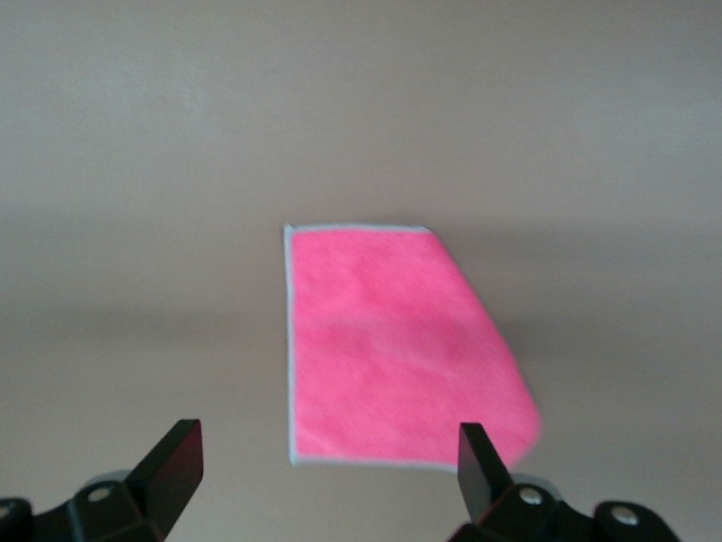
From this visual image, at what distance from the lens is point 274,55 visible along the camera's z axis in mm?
335

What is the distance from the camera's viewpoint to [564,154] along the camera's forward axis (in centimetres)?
35.4

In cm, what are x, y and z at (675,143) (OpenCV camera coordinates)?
(25.4, -10.5, 35.3)

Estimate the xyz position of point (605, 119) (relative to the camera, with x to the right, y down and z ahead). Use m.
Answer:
(0.194, -0.123, 0.348)

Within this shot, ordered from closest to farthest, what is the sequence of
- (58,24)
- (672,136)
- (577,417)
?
1. (58,24)
2. (672,136)
3. (577,417)

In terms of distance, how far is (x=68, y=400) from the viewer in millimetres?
404

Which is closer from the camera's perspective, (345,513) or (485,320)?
(485,320)

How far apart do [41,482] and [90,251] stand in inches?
9.68

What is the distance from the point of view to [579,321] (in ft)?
1.277

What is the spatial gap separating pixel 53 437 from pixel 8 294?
144 millimetres

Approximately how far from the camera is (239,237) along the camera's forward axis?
36.9cm

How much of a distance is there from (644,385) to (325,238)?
326mm

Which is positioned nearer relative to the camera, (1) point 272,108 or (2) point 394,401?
(1) point 272,108

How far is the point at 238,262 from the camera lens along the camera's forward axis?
1.228 ft

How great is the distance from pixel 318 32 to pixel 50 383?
0.390 m

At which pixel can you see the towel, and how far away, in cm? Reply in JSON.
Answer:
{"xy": [389, 344], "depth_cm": 39.2}

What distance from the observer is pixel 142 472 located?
0.116 metres

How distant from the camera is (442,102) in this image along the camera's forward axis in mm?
344
